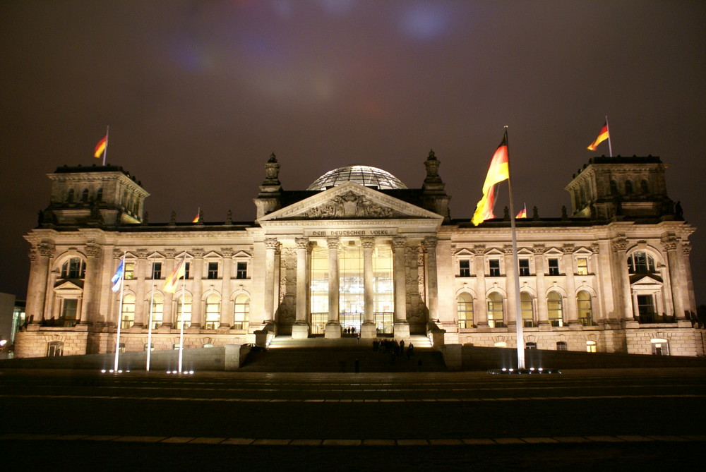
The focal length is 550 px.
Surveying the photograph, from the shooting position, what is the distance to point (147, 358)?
141ft

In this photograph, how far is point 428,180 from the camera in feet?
212

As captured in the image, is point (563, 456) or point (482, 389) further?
point (482, 389)

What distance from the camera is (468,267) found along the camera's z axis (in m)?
67.2

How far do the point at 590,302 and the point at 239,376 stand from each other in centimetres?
4729

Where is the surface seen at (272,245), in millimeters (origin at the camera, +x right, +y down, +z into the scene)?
(-8629, 988, 59250)

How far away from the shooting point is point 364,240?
193 feet

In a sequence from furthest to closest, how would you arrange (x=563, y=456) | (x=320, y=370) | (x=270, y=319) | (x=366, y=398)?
(x=270, y=319), (x=320, y=370), (x=366, y=398), (x=563, y=456)

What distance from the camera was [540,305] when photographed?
65.4 meters

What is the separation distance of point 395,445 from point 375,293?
2151 inches

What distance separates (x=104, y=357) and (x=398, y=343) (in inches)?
1016

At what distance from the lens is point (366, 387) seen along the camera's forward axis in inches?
995

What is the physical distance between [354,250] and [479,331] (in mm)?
17416

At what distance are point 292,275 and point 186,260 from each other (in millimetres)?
16000

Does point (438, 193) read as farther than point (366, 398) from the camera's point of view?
Yes

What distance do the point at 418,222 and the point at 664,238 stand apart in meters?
30.1

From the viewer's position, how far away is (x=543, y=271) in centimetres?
6625

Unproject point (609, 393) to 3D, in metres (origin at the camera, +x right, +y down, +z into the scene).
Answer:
(9.51, 5.83, 20.39)

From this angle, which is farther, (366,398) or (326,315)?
(326,315)

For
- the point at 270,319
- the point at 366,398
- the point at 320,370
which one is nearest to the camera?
the point at 366,398

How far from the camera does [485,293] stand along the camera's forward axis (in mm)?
66000

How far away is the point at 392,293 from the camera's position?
64.1 meters

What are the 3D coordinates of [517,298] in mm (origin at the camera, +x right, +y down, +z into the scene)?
(10936, 4139, 36656)
